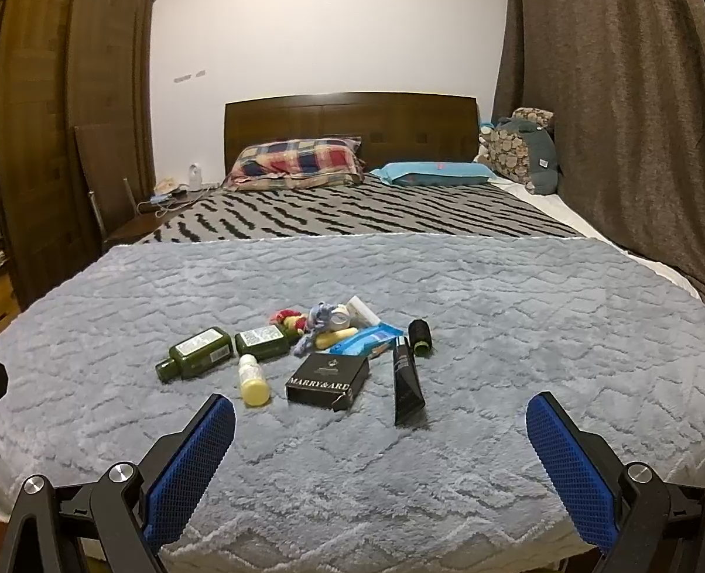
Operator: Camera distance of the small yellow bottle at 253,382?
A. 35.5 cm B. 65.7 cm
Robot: A. 35.5 cm
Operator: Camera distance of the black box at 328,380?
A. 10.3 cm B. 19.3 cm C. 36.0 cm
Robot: C. 36.0 cm
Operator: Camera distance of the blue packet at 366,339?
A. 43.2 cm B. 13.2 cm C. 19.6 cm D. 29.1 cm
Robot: A. 43.2 cm
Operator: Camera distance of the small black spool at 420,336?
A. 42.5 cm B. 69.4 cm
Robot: A. 42.5 cm
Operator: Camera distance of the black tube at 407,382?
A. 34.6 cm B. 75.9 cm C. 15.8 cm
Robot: A. 34.6 cm
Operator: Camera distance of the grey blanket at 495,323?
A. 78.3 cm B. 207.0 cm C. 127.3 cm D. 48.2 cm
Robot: D. 48.2 cm
